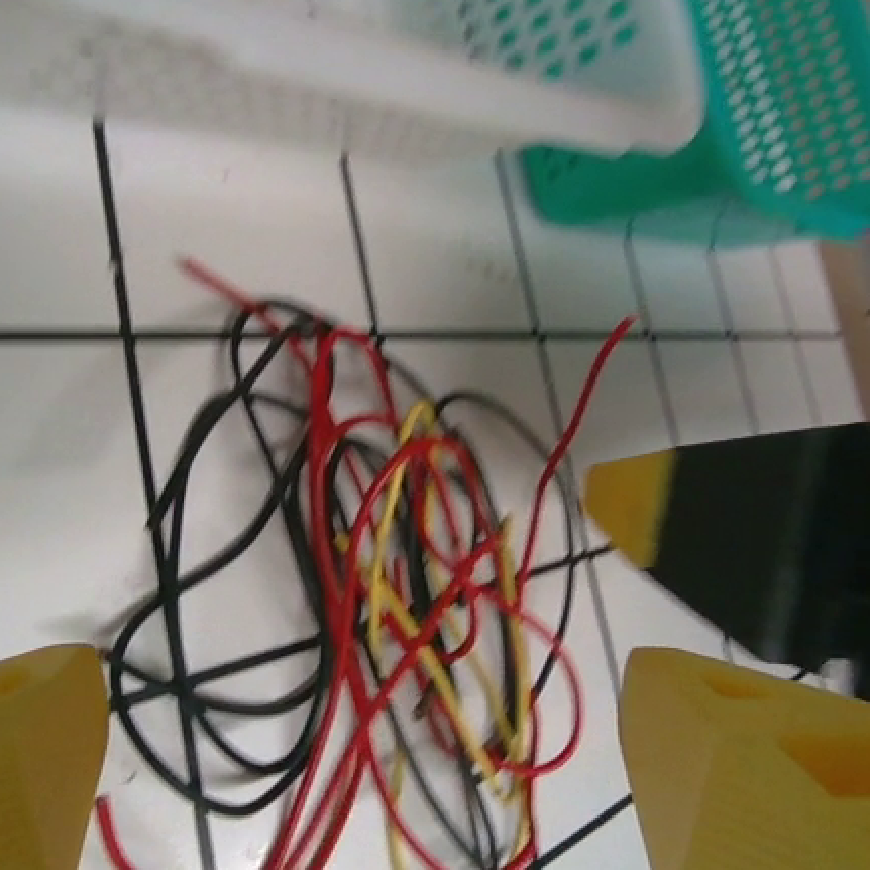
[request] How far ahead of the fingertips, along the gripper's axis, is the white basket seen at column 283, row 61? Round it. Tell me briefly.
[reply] 10 centimetres or so.
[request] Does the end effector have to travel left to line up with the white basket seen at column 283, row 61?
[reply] yes
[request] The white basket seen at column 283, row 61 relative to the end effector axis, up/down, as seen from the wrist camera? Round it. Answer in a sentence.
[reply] The white basket seen at column 283, row 61 is 6 centimetres up.
